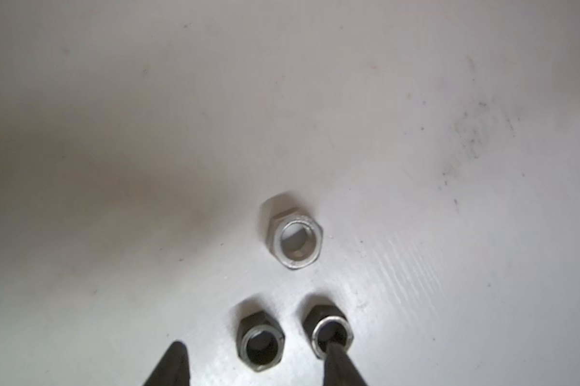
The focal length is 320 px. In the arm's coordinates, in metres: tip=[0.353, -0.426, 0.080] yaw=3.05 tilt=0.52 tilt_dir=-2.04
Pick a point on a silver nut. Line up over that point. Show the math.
Silver nut: pixel (293, 239)
Where the gripper would land: (233, 296)
Error right in the image ≈ 0.028 m
Error up in the image ≈ 0.024 m
Image right, in the arm's axes = (cos(yaw), sin(yaw)) = (cos(3.05), sin(3.05)) = (-0.996, 0.091)
Image up, in the arm's axes = (-sin(yaw), cos(yaw)) = (-0.091, -0.996)
Move = error right × image right + error up × image up = 0.028 × (-0.996, 0.091) + 0.024 × (-0.091, -0.996) = (-0.030, -0.021) m
Goal = tip + move = (0.353, -0.426) + (-0.030, -0.021) = (0.323, -0.447) m
Distance to move = √((-0.030)² + (-0.021)²) = 0.037 m
Lined up to begin with (within 0.02 m)? 0.037 ≥ 0.02, so no
